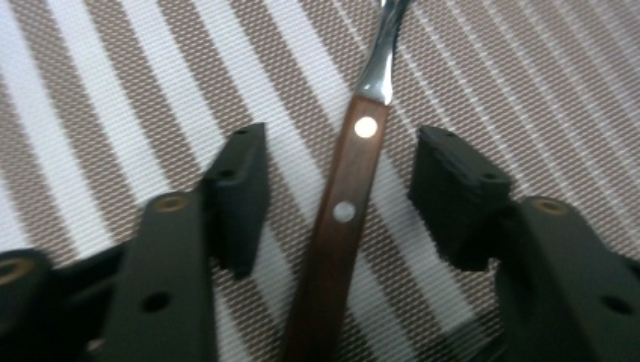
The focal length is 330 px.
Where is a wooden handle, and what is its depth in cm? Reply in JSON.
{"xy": [314, 323], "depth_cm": 8.8}
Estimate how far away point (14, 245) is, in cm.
9.9
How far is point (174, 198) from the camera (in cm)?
7.2
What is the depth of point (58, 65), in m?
0.109
